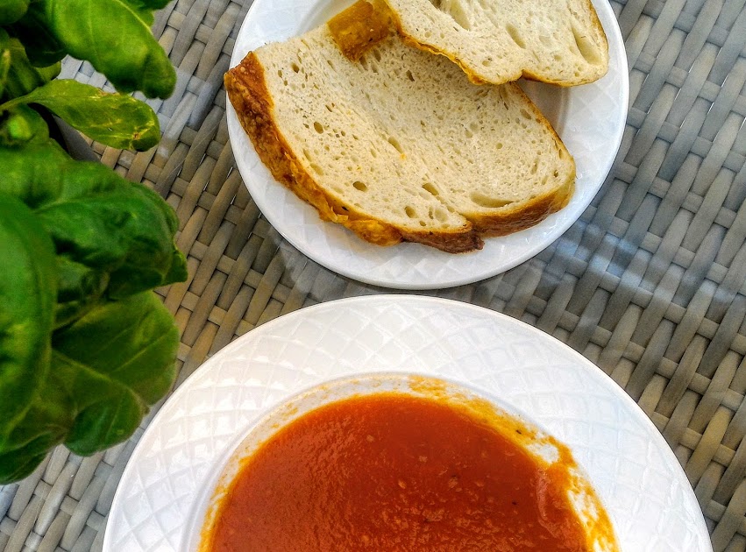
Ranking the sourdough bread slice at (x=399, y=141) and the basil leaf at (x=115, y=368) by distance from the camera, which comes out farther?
sourdough bread slice
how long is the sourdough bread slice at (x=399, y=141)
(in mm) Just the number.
156
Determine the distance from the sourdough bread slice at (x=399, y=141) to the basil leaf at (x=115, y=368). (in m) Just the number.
0.186
